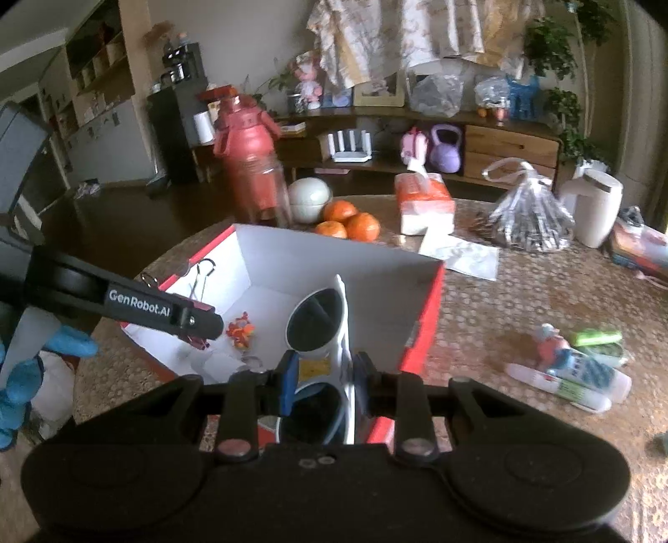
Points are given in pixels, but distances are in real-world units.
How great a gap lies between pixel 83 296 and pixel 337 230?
1.395 feet

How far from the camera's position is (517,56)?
1.034m

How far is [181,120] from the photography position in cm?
200.8

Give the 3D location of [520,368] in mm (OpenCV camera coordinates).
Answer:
(209, 90, 282)

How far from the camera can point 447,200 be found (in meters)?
0.473

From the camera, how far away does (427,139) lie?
4.937 feet

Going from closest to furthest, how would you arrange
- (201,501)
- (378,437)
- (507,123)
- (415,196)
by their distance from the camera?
(201,501)
(378,437)
(415,196)
(507,123)

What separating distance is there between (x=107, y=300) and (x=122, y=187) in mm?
3800

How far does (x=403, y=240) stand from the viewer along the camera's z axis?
503mm

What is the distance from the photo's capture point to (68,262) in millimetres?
92

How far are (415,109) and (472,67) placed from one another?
1.456 feet

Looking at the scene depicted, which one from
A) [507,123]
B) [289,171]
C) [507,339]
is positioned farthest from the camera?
[289,171]

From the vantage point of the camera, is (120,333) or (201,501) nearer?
(201,501)

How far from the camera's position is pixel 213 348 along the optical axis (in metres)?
0.375

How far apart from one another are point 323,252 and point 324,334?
0.221 meters

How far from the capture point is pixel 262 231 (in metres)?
0.388

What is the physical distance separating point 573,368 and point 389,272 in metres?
0.244

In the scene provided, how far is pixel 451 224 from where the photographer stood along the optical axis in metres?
0.495

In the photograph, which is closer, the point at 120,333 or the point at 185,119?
the point at 120,333

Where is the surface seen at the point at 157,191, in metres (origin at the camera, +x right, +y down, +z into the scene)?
(-1.576, -0.869, 2.493)

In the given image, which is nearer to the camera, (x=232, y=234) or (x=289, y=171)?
(x=232, y=234)

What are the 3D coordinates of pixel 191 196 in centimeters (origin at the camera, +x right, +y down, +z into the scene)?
(-106.9, -69.3, 221.8)

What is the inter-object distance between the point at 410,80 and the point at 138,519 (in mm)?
1935
